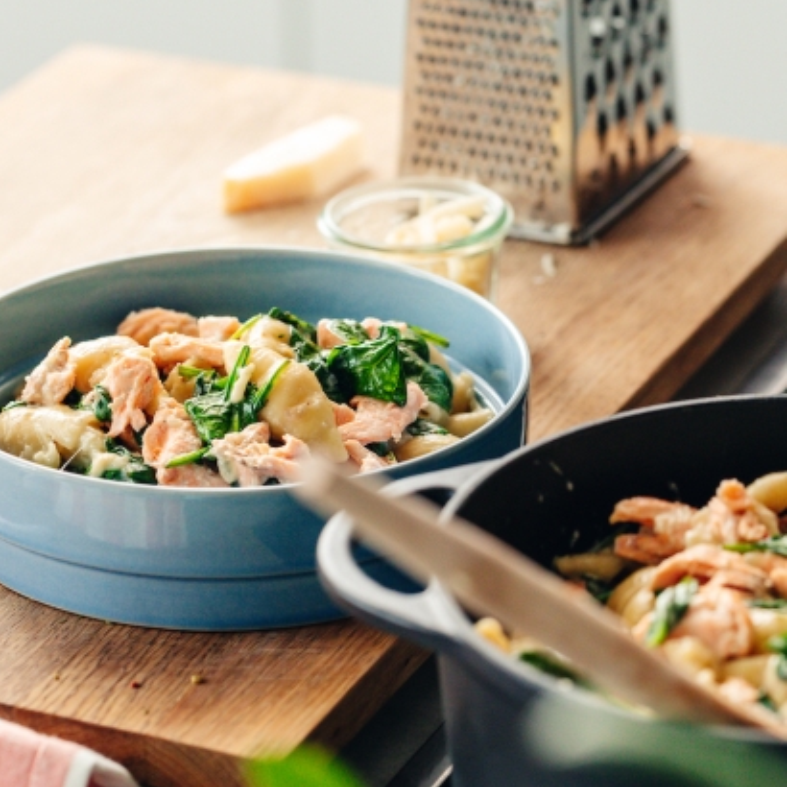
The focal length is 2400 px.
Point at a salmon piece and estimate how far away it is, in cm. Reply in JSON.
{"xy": [711, 569], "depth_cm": 67.1}
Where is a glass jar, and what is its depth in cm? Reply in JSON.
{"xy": [425, 227], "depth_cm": 99.4}
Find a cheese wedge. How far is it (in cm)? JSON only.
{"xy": [296, 166], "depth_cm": 110.6}
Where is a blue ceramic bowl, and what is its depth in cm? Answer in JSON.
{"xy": [179, 524], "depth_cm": 74.4}
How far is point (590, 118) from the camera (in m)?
1.080
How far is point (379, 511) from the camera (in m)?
0.524
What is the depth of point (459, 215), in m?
0.995
